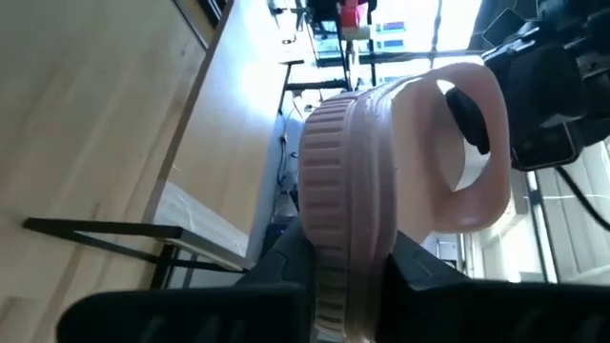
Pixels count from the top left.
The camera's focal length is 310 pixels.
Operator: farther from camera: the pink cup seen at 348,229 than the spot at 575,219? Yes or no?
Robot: no
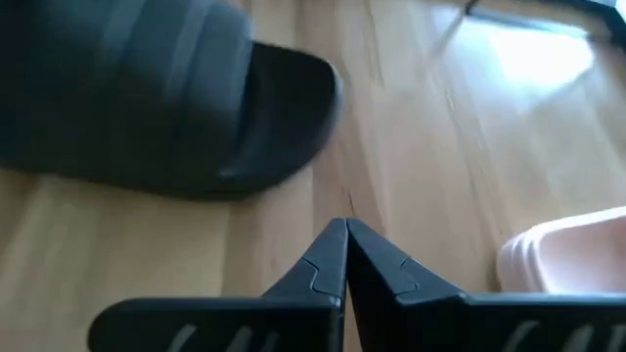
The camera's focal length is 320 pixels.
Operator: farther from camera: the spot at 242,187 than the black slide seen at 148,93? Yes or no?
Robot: yes
